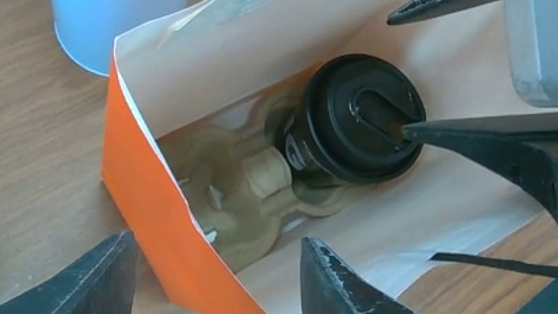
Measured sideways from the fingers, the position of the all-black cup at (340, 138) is 6.8 cm right.
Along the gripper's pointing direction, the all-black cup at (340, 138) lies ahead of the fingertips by 15.2 cm.
